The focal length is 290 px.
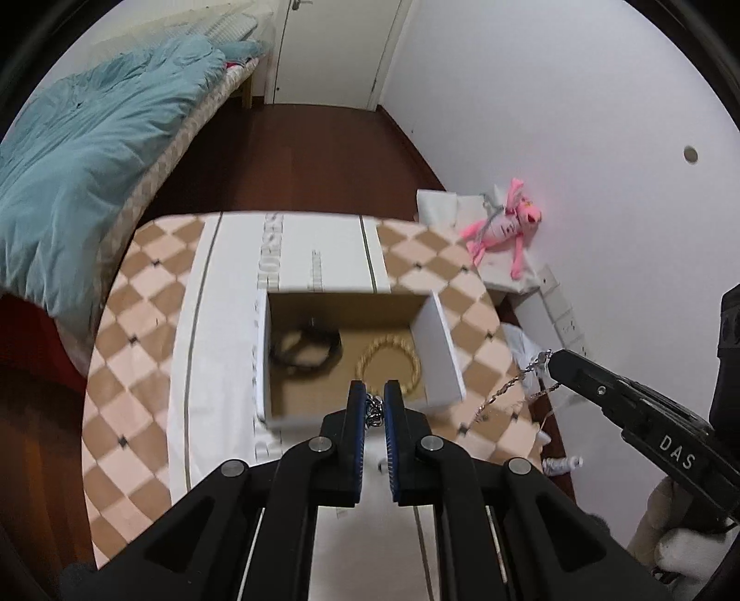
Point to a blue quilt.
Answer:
[88,153]

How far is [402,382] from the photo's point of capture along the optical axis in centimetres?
30.9

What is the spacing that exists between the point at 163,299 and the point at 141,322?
0.136ft

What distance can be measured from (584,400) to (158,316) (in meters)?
0.993

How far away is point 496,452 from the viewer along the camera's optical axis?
0.945 ft

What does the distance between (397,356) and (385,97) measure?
2.341m

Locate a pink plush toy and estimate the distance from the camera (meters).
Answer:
[502, 227], 0.817 meters

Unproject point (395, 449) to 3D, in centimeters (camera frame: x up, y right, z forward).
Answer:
(-4.1, 0.7, 8.0)

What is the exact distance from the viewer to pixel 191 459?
0.207m

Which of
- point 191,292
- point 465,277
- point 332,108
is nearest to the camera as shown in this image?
point 191,292

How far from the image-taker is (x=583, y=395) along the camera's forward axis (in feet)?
0.392

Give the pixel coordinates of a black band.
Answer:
[305, 349]

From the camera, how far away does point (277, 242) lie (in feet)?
1.220

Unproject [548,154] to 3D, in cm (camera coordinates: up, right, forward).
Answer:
(51.1, 56.2, 67.0)

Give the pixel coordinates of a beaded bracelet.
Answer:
(389, 361)

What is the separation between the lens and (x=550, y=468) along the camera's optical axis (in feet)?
2.170

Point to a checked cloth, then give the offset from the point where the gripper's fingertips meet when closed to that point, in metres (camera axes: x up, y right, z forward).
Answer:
(139,333), offset (0.012, -0.274, 0.121)

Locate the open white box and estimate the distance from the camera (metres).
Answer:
(442, 352), 0.277 metres

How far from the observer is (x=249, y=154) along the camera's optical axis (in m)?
1.225

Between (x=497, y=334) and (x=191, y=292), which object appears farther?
(x=497, y=334)

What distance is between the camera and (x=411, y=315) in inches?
12.99

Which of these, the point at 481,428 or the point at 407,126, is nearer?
the point at 481,428

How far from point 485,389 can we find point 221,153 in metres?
1.603
